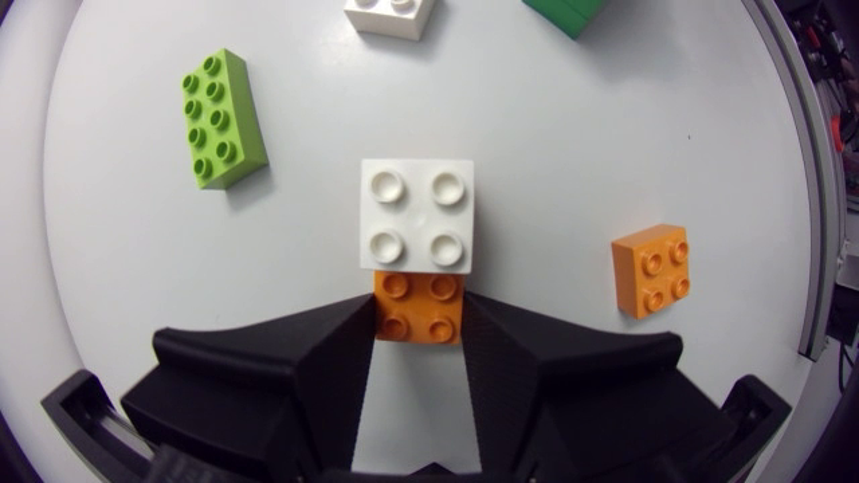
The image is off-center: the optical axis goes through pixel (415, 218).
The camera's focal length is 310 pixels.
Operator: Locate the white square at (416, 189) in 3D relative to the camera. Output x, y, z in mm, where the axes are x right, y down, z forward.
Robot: [0, -8, 81]
